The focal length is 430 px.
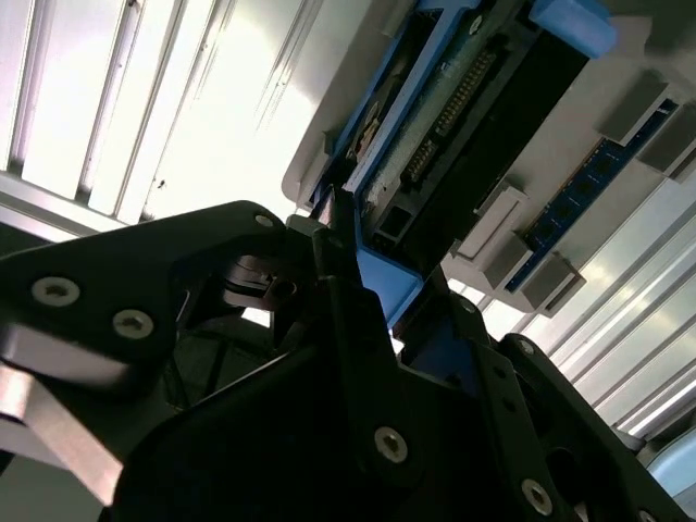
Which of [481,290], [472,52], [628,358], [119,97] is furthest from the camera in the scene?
[628,358]

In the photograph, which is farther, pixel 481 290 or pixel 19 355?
pixel 481 290

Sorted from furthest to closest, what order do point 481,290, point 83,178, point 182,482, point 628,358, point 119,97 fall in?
point 628,358 → point 481,290 → point 83,178 → point 119,97 → point 182,482

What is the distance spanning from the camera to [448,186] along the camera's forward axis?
0.108 meters

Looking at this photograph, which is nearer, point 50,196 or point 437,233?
point 437,233

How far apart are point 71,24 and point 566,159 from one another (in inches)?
11.17

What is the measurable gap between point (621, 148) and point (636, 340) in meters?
0.184

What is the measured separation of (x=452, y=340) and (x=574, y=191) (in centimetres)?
19.3

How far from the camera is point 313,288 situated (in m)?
0.097

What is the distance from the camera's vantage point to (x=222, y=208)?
10.6 cm

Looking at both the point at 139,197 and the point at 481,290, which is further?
the point at 481,290

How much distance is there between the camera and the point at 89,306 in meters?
0.064

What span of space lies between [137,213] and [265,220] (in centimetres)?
20.1

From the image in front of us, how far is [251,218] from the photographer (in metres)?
0.107

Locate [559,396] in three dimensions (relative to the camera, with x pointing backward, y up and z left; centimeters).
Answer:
(-10.3, -3.3, -5.1)

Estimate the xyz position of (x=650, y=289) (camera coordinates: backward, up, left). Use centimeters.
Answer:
(-31.8, -2.3, -22.7)

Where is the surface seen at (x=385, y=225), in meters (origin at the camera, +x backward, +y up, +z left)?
(-0.117, 0.009, -0.011)

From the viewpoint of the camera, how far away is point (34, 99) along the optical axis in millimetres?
240

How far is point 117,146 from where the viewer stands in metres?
0.254

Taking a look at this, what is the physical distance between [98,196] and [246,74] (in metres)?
0.123

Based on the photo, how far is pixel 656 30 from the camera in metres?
0.222

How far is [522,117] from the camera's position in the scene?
0.099m
